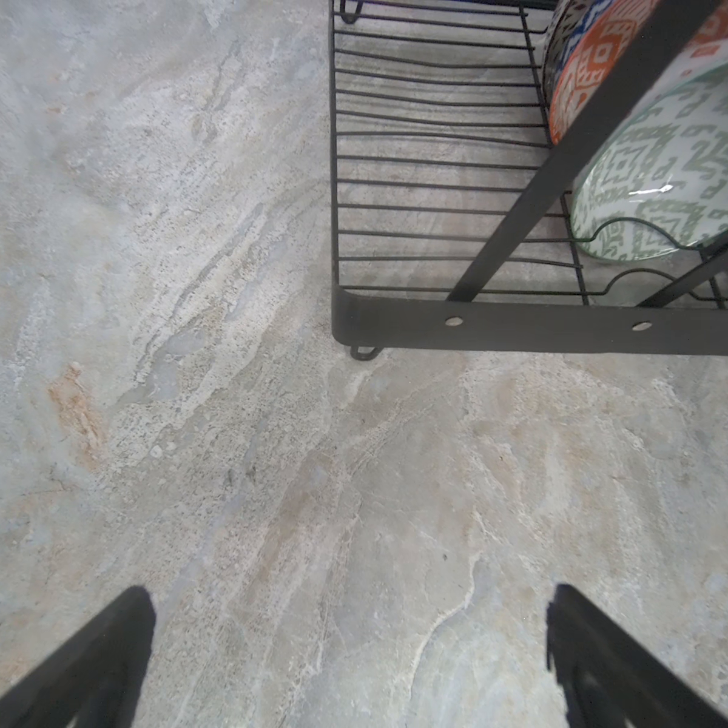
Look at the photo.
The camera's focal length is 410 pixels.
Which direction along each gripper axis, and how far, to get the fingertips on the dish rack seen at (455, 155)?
Right 7.5 cm / up 8.5 cm / forward 26.7 cm
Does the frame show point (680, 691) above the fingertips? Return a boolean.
False
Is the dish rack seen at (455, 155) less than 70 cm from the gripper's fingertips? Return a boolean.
True
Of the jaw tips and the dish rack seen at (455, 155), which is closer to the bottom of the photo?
The jaw tips
